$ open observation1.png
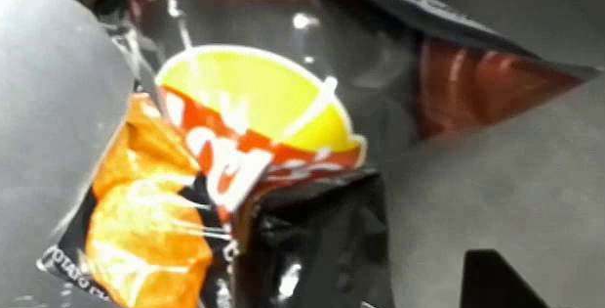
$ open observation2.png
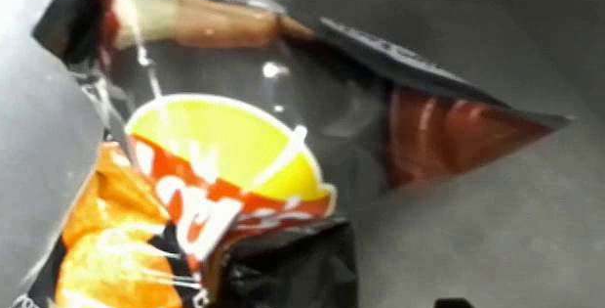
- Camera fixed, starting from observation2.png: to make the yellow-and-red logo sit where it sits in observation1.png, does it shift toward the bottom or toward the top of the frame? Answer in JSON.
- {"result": "toward the top"}
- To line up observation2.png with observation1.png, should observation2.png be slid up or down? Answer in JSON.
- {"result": "up"}
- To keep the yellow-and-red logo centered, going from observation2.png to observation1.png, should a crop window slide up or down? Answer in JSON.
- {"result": "up"}
